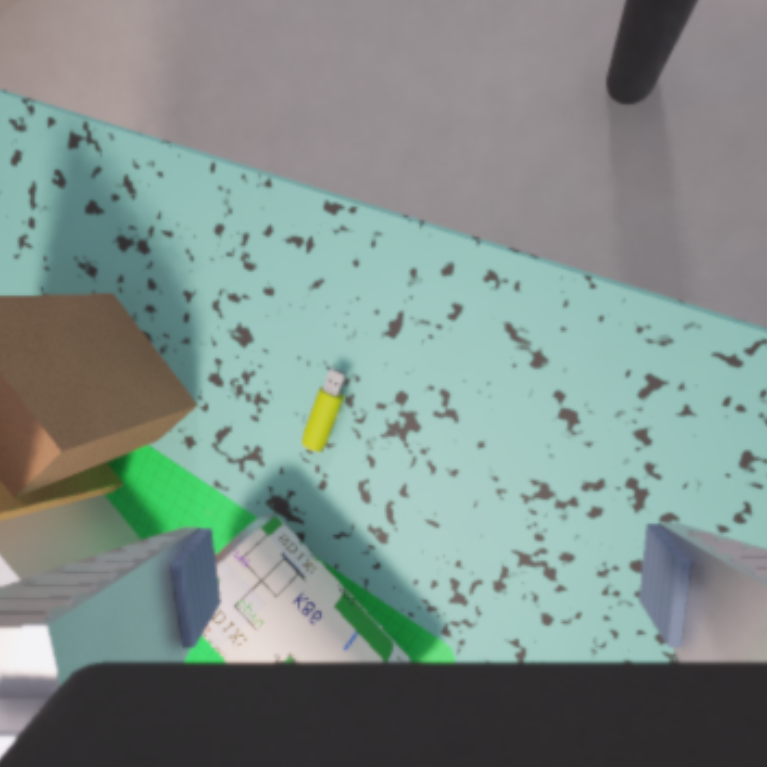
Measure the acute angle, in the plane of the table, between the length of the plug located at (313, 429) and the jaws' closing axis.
66 degrees.
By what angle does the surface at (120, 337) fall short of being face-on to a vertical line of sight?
90 degrees.
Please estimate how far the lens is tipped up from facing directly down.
20 degrees.
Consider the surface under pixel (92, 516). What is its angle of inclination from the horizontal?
90 degrees.
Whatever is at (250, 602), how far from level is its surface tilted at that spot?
31 degrees.
